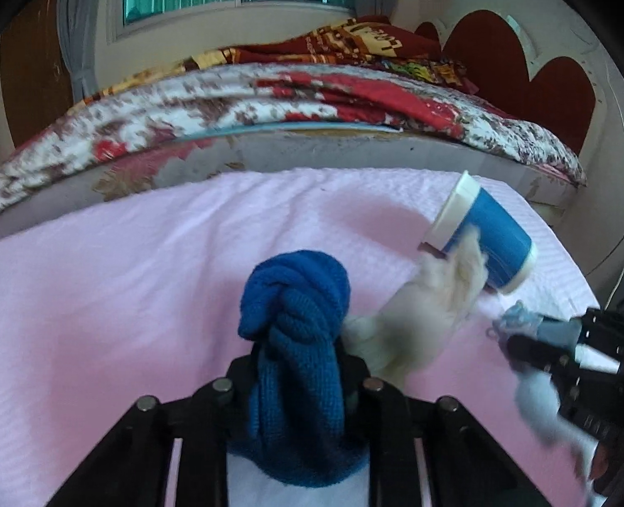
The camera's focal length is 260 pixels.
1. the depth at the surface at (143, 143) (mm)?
Roughly 241 millimeters.
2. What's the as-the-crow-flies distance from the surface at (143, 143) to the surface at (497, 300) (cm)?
That's roughly 40.3 centimeters.
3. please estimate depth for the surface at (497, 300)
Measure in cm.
It's about 16.4 centimeters away.
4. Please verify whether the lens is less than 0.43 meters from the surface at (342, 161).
yep
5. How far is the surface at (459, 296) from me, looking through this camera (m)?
About 0.110 meters from the camera.
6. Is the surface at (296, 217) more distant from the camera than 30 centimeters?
nope
